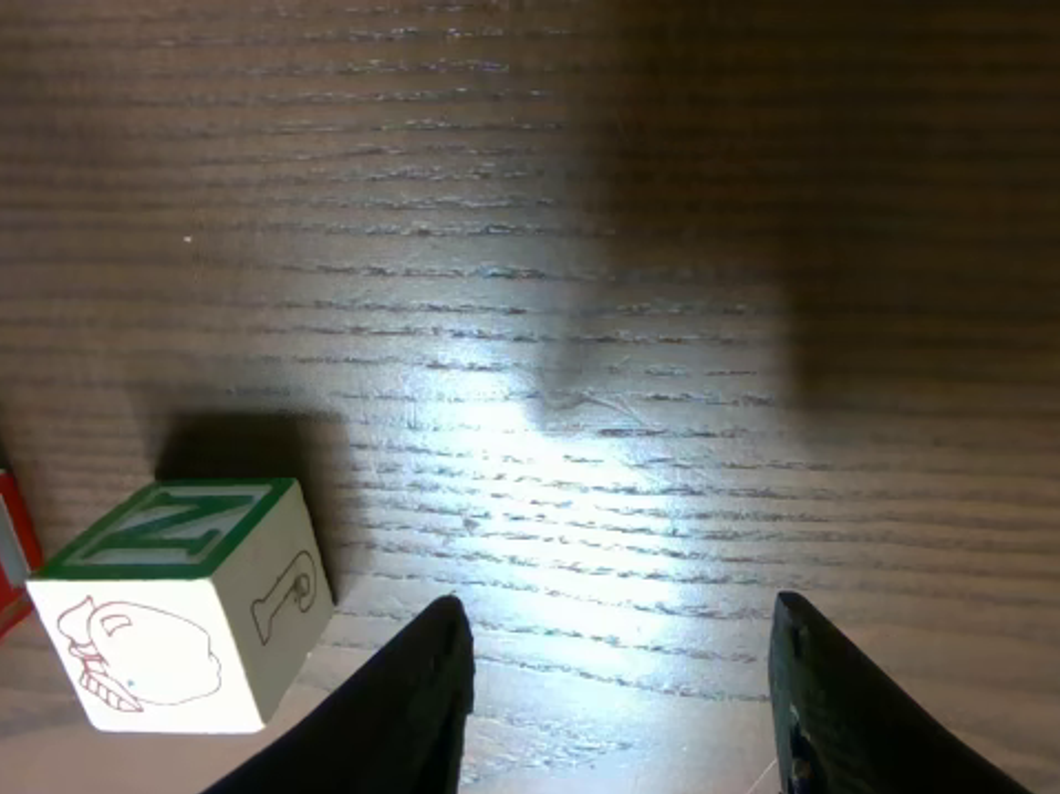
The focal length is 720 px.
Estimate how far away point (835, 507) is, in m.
0.12
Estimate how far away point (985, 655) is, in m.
0.13
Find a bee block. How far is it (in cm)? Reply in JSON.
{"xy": [184, 607], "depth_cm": 10.4}
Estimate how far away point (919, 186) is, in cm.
9.9
